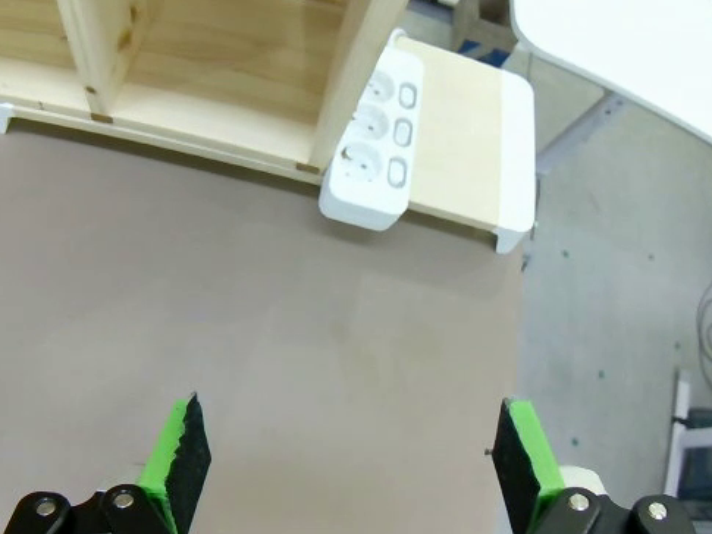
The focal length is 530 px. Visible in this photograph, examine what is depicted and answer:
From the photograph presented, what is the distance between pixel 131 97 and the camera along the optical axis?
42.5 centimetres

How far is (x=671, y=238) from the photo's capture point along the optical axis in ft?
6.12

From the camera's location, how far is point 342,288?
50.0 centimetres

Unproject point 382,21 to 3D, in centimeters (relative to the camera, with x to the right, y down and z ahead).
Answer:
(1.6, -13.8, 27.6)

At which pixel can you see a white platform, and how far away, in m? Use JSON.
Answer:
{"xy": [483, 143], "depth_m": 0.526}

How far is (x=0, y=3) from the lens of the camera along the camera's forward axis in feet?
1.36

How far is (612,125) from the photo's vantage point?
1.95 meters

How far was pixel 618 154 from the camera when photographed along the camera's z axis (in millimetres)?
1909

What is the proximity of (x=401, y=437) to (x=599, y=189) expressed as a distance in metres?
1.66

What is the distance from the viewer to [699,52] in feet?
2.73

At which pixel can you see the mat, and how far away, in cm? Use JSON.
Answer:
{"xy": [151, 282], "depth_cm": 45.4}

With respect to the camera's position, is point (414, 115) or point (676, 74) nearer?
point (414, 115)

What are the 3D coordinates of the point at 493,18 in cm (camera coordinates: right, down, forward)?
(49.4, -87.3, 169.1)

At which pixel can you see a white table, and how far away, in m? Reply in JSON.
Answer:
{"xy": [624, 2], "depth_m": 0.800}

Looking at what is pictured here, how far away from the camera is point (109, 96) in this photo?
1.316ft

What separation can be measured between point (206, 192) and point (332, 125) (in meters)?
0.17

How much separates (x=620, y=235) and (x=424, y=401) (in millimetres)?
1599

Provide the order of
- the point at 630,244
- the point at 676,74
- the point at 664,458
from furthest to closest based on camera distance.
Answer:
the point at 630,244 → the point at 664,458 → the point at 676,74

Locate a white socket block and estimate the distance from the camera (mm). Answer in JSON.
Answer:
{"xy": [375, 151], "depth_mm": 447}

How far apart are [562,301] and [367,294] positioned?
1.31 m

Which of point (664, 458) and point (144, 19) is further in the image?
point (664, 458)
